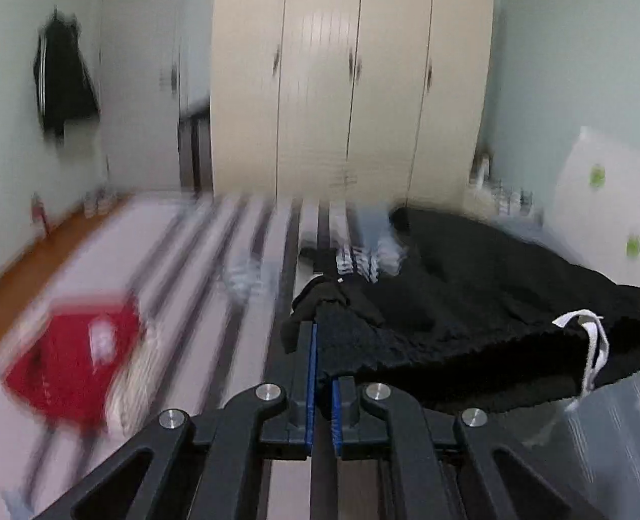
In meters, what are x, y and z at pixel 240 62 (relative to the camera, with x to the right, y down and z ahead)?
(-0.435, -1.069, 1.411)

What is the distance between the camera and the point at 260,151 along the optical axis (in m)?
1.708

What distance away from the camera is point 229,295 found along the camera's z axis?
2.467 ft

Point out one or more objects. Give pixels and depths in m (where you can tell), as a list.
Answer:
- white drawstring (592, 350)
- striped white cover (187, 269): 0.822 m
- red garment (72, 361): 0.440 m
- cream wardrobe (349, 68): 1.452 m

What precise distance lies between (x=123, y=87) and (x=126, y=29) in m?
0.515

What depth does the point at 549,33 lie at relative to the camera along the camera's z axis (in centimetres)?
111.0

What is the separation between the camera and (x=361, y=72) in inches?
57.66

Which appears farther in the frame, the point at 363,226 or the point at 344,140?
the point at 344,140

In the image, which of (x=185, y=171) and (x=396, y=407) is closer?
(x=396, y=407)

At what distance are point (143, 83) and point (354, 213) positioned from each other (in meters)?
2.059

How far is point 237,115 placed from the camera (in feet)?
5.184

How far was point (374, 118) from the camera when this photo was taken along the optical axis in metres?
1.611

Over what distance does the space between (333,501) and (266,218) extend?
91.7 centimetres

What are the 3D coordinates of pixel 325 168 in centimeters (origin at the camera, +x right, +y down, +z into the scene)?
(3.4, -53.2, 177.6)

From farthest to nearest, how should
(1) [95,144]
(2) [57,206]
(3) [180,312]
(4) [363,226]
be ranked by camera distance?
(1) [95,144] → (2) [57,206] → (4) [363,226] → (3) [180,312]

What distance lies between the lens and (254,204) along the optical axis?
119.1 centimetres

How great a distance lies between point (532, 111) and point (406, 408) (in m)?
2.159

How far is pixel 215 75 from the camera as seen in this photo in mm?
1442
